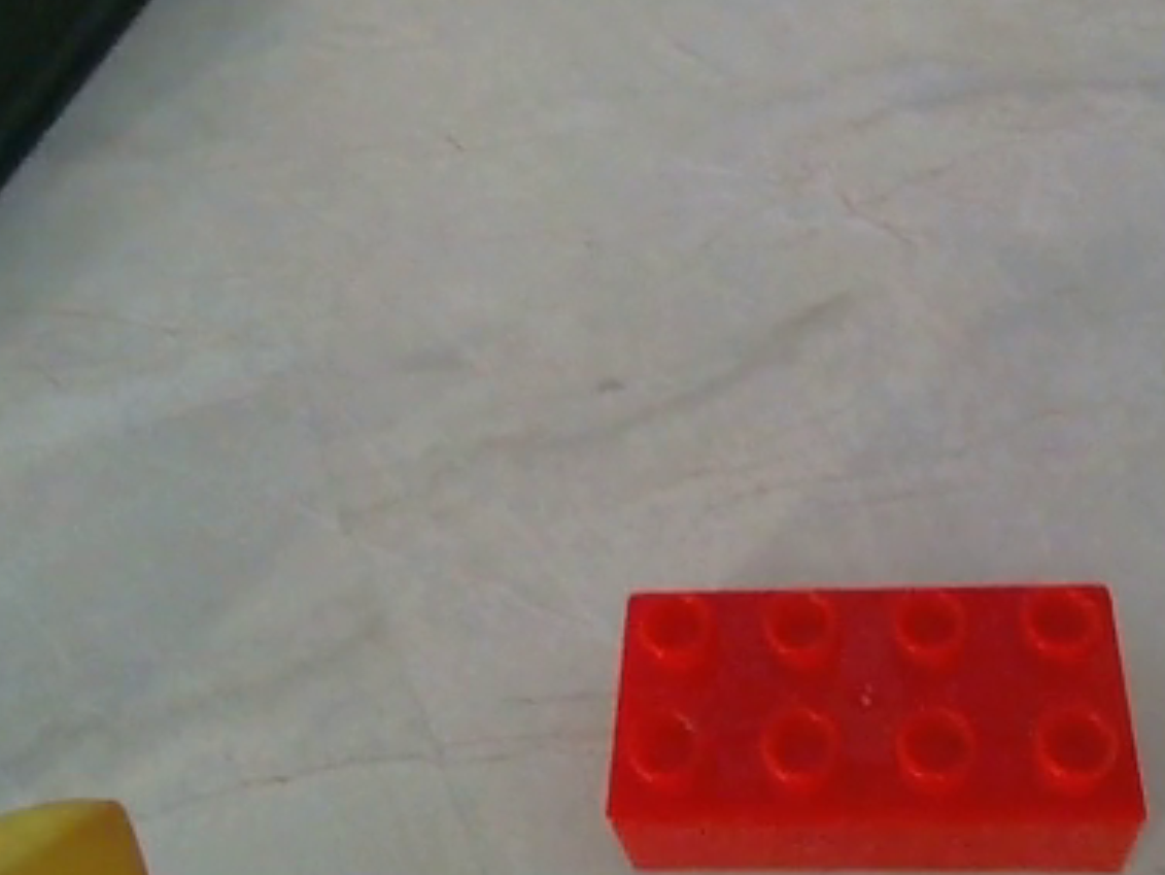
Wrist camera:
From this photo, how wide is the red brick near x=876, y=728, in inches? roughly 1.4 inches
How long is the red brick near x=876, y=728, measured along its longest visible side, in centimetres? That's around 6.3 centimetres.
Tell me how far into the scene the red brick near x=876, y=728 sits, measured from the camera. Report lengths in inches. Approximately 5.8 inches.
